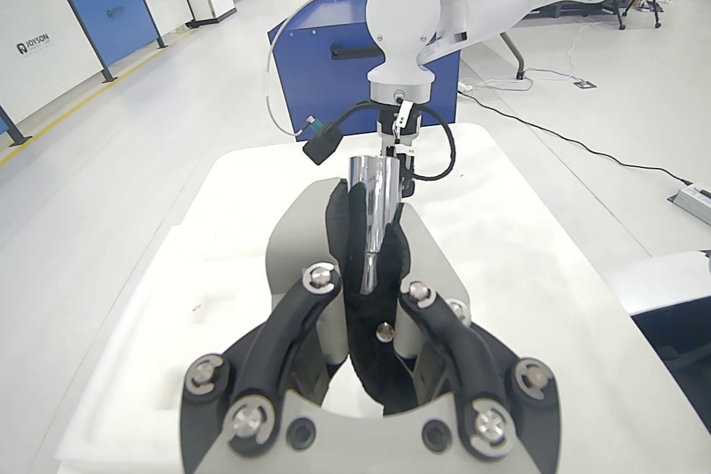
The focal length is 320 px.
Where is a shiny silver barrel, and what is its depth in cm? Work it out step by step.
Pixel: (378, 174)
Edges: (374, 156), (374, 288)
Size in the image = 288 − 156 = 132 px
Real size ≈ 4.9 cm
Distance from the camera = focal length × real size ÷ size in the image = 320 × 4.9 ÷ 132 = 11.9 cm
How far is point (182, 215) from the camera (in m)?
1.540
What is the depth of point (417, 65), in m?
0.349
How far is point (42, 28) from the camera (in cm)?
268.1
